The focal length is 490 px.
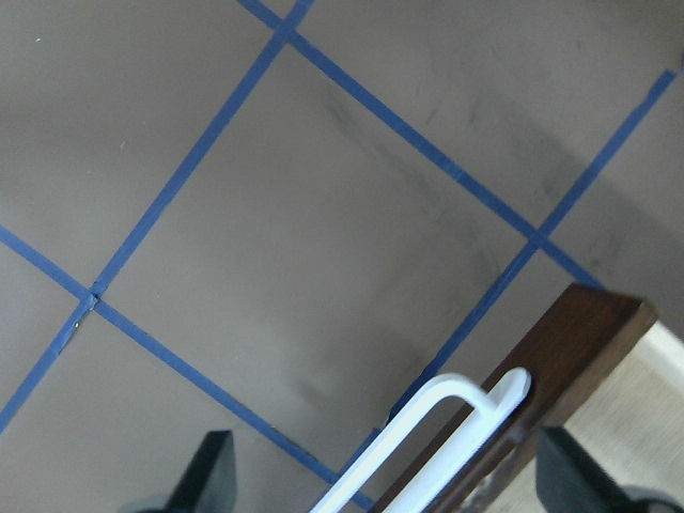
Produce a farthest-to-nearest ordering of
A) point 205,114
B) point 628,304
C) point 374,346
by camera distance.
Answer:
point 374,346
point 205,114
point 628,304

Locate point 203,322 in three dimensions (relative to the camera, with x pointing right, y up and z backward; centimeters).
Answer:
(-11.0, -5.2, -37.6)

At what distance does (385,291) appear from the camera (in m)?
0.377

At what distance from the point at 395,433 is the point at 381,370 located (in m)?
0.146

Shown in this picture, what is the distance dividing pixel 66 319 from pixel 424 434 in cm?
29.0

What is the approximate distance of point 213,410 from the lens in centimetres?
38.4

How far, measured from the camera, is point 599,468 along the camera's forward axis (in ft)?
0.387

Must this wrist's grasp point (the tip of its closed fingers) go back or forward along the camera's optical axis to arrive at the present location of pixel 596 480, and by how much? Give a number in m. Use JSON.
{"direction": "back", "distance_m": 0.046}

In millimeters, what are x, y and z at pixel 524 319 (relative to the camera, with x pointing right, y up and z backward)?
(137, -51, -383)

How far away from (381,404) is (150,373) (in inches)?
7.08

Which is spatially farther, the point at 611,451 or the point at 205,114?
the point at 205,114

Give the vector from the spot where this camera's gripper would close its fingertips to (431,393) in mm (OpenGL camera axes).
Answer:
(29, -7, -77)

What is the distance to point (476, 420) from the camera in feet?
0.784

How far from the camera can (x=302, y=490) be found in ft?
1.294

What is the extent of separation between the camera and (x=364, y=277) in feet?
1.232

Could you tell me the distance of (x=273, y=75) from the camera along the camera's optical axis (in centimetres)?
35.6

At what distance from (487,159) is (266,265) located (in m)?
0.183

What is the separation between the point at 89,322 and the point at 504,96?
35.3 cm

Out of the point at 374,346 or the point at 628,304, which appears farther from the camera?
the point at 374,346

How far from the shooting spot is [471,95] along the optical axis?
0.361 meters

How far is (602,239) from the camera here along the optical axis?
14.86 inches

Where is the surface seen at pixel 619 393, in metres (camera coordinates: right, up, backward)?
(0.149, -0.077, -0.271)

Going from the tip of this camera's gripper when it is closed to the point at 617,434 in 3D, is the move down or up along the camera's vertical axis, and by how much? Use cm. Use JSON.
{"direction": "down", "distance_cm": 4.0}

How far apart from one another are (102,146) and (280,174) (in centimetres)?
13.0

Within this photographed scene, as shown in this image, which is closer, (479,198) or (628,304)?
(628,304)

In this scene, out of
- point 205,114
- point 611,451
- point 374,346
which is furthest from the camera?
point 374,346

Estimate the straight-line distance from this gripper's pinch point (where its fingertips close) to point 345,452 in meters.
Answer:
0.252
